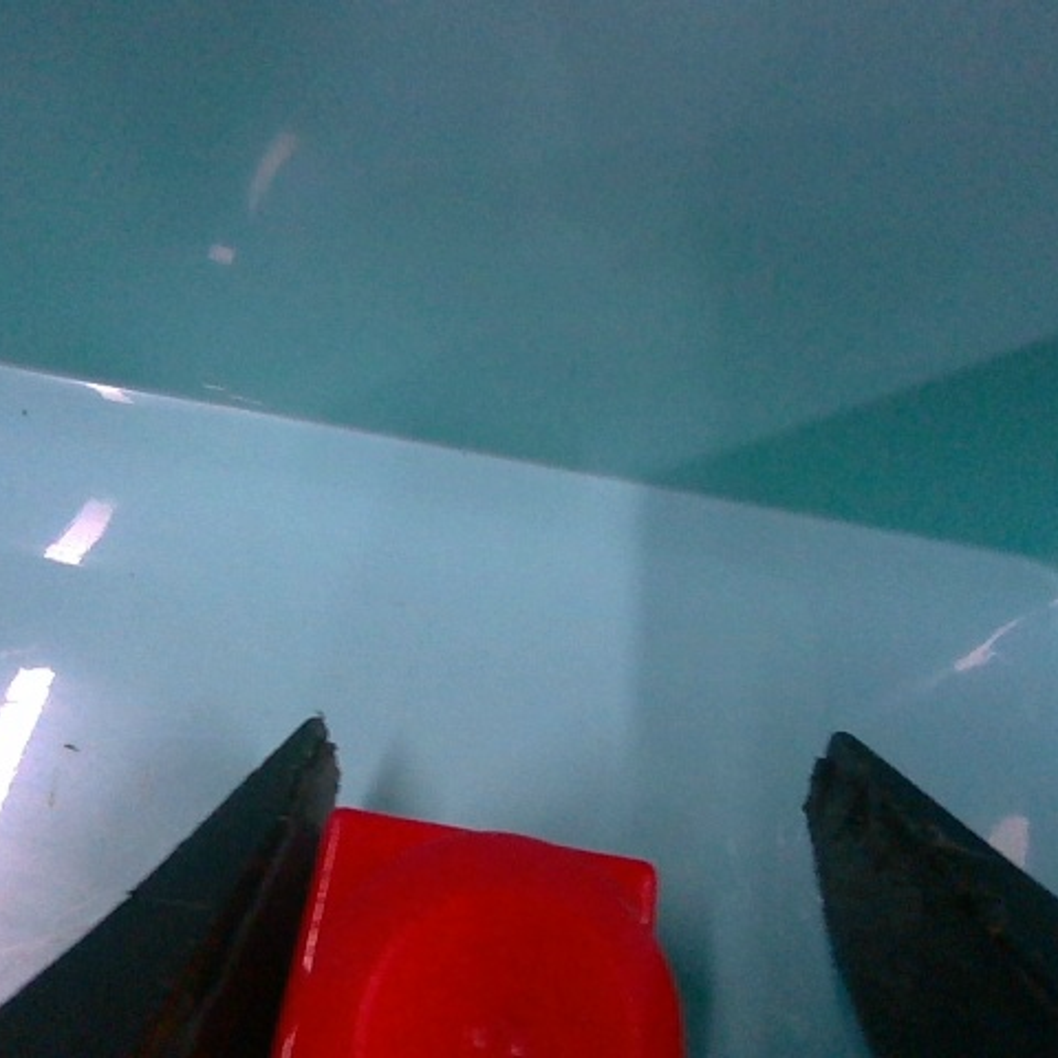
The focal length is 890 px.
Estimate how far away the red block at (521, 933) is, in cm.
7.5
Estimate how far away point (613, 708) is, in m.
0.123
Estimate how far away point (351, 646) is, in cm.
12.2
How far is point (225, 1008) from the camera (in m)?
0.072
